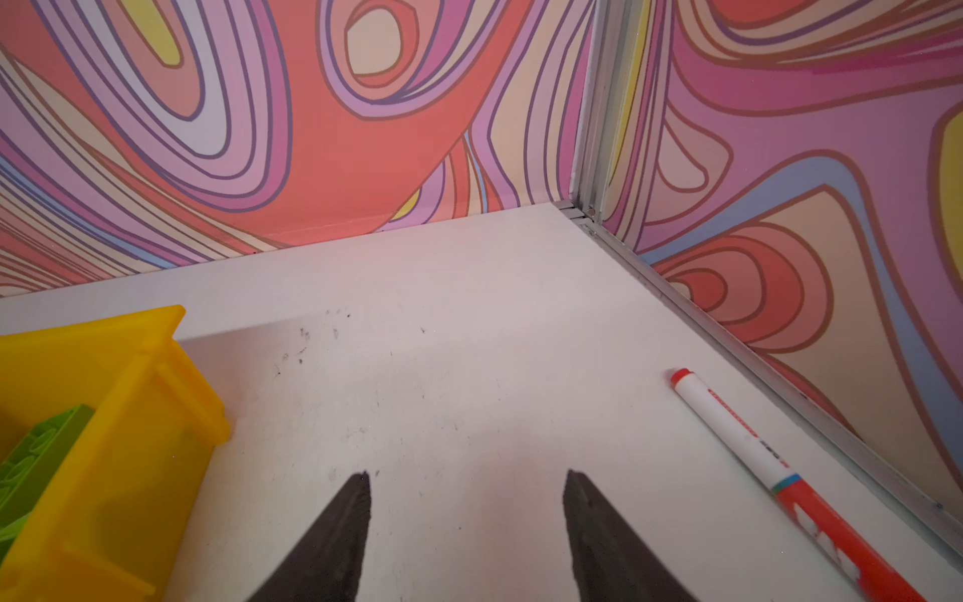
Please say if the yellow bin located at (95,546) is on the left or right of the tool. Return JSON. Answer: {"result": "left"}
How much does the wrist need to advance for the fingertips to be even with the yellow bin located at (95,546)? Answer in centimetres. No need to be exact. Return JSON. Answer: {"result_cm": 1}
